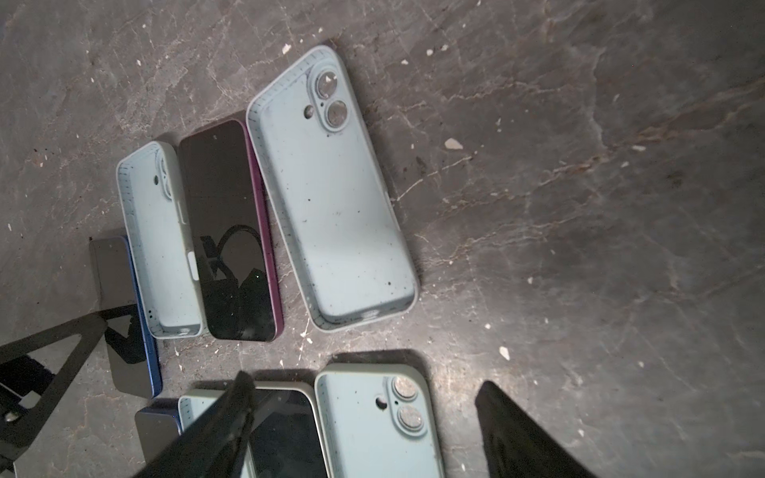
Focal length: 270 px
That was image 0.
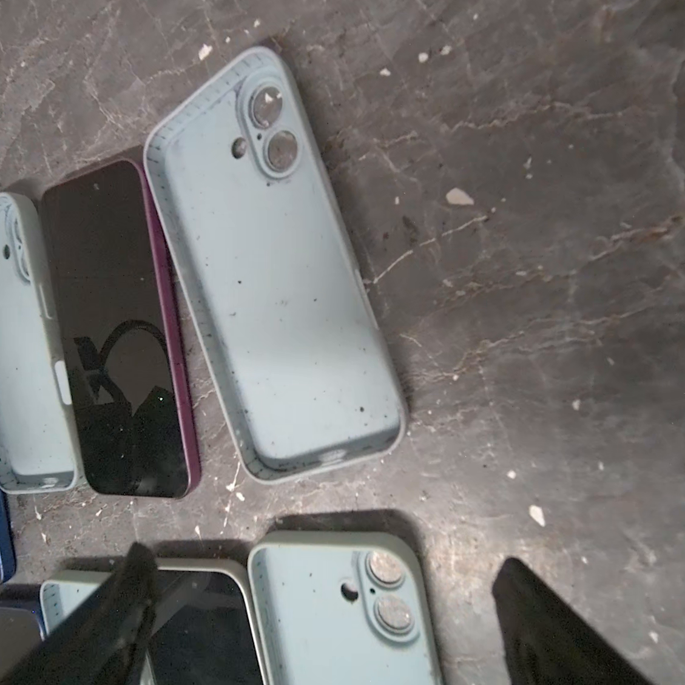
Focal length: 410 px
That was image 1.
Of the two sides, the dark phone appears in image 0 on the left.
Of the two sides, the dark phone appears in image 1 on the left.
